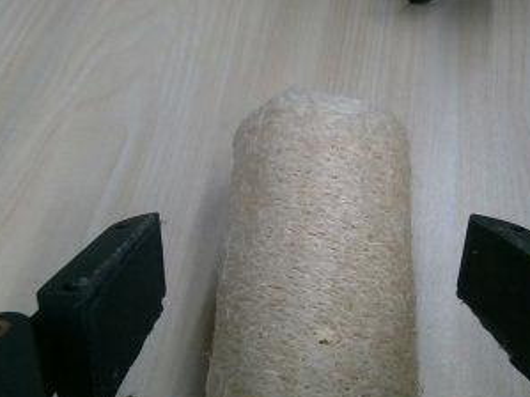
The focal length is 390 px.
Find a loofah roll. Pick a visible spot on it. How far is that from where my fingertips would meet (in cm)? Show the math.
Where the fingertips would meet: pixel (313, 233), depth ~ 11.2 cm
Loofah roll: pixel (312, 355), depth ~ 7.3 cm
Forward = object depth - fingertip depth = 7.3 - 11.2 = -3.9 cm
Right of the fingertips ~ -0.4 cm
Down from the fingertips ~ 2.1 cm
Total distance = sqrt(forward**2 + right**2 + down**2) = sqrt((-3.9)**2 + (-0.4)**2 + 2.1**2) = 4.4 cm
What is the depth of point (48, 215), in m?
0.133
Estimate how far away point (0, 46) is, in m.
0.161
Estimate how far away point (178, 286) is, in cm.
12.4
